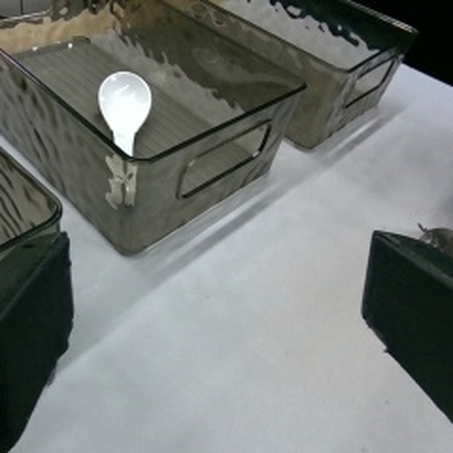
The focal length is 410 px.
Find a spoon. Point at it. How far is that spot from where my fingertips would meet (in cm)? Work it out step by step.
Where the fingertips would meet: at (224, 250), depth ≈ 11.2 cm
Spoon: at (123, 91), depth ≈ 33.1 cm
Forward = object depth - fingertip depth = 33.1 - 11.2 = 21.9 cm
Right of the fingertips ≈ -6.0 cm
Down from the fingertips ≈ -11.6 cm
Straight-line distance = √(forward² + right² + down²) = √(21.9² + (-6.0)² + (-11.6)²) = 25.5 cm
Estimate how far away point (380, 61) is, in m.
0.344
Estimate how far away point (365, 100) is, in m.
0.383
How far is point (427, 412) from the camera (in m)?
0.212
